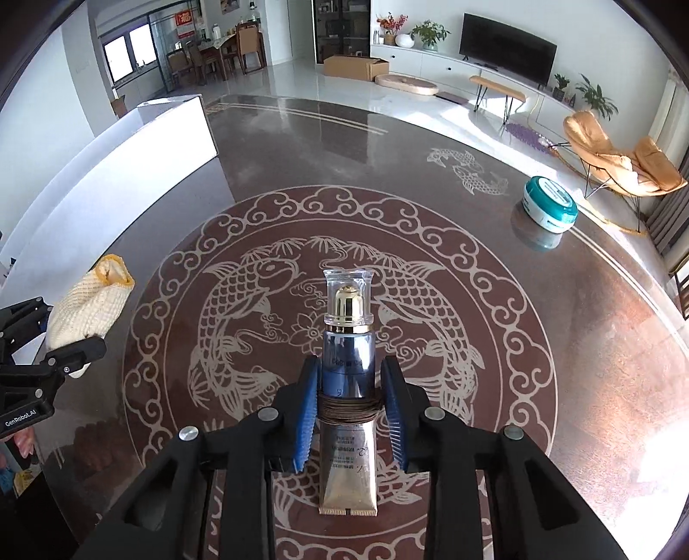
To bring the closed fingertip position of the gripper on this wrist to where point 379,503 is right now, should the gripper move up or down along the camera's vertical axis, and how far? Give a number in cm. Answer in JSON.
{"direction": "down", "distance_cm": 8.7}

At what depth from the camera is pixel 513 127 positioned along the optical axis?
5.062 feet

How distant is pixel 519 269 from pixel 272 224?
0.758 ft

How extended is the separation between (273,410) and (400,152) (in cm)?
32.1

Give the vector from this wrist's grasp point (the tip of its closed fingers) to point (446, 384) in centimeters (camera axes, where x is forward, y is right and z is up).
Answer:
(3.0, 6.3, -2.1)

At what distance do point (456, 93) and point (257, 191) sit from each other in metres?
2.650

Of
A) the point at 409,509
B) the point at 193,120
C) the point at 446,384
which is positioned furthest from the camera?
the point at 193,120

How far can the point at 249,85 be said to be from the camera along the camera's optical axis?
2277mm

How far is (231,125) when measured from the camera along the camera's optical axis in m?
0.374

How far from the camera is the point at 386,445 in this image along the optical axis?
0.463 ft

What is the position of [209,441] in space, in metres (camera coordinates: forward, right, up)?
(0.065, -0.044, -0.046)

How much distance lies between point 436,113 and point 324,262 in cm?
200.7

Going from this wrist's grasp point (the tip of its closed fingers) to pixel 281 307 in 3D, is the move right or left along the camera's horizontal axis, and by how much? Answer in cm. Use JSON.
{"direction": "left", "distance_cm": 5.0}

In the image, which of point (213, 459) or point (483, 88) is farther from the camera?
point (483, 88)

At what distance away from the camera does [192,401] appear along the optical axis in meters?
0.152

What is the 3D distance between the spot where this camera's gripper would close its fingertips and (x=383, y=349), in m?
0.049

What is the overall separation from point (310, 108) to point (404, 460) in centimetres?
51.2

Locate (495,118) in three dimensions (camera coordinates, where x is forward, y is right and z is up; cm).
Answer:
(164.0, 125.5, 152.1)

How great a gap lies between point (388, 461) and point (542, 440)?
0.116 meters

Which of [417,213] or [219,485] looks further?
[417,213]

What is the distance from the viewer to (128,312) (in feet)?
0.611

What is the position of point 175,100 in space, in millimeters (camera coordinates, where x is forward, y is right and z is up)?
(238, -249, 279)

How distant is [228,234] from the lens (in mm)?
228

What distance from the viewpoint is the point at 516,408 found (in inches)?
5.77

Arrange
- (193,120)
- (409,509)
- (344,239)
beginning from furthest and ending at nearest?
(193,120) > (344,239) > (409,509)

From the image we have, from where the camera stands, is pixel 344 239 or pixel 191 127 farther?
pixel 191 127

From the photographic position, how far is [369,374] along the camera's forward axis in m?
0.111
